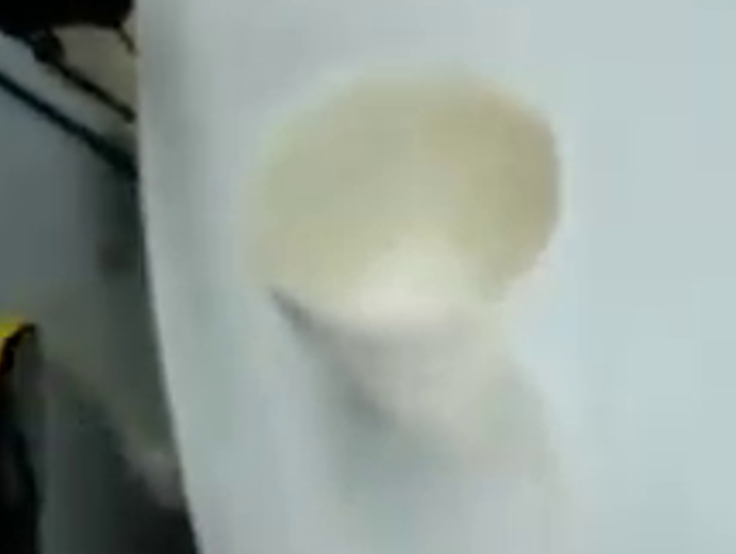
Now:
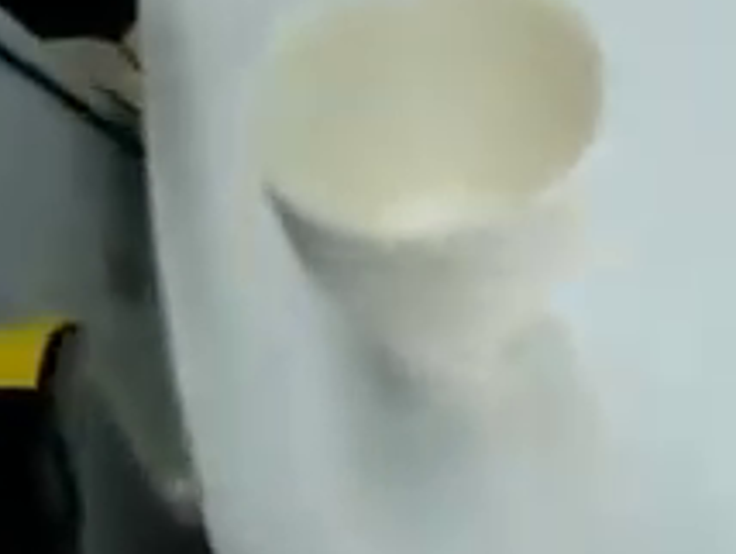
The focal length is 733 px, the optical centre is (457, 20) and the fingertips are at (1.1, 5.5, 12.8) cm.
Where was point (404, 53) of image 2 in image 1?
[381, 152]
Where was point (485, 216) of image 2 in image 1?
[458, 303]
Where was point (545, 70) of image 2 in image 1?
[511, 171]
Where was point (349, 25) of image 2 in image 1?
[330, 127]
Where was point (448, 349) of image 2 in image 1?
[424, 392]
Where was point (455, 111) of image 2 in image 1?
[428, 205]
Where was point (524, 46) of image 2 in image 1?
[492, 149]
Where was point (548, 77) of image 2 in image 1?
[513, 177]
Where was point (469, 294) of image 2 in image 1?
[444, 363]
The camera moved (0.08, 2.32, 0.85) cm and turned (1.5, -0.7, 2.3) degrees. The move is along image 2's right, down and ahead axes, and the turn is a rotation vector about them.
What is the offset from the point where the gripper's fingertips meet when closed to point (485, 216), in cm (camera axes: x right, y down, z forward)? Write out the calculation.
Same point in image 1: (458, 303)
Lens distortion: too large to triangulate
Estimated depth ≈ 12.2 cm
Right of the camera = (x - centre x) × depth / focal length = (485 - 457) × 12.2 / 733 = 0.5 cm
Down from the camera = (y - centre y) × depth / focal length = (216 - 20) × 12.2 / 733 = 3.3 cm
From the fingertips = (right, down, depth) - fingertips = (0.5, 3.3, 12.2) - (1.1, 5.5, 12.8) = (-0.6, -2.2, -0.6) cm
Would the fingertips close on that exact spot? no
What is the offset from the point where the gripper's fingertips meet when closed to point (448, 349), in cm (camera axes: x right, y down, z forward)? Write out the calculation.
Same point in image 1: (424, 392)
Lens distortion: too large to triangulate
Estimated depth ≈ 15.8 cm
Right of the camera ≈ -0.2 cm
Down from the camera ≈ 7.6 cm
From the fingertips = (right, down, depth) - fingertips = (-0.2, 7.6, 15.8) - (1.1, 5.5, 12.8) = (-1.3, 2.1, 3.0) cm
Would the fingertips close on that exact spot? no
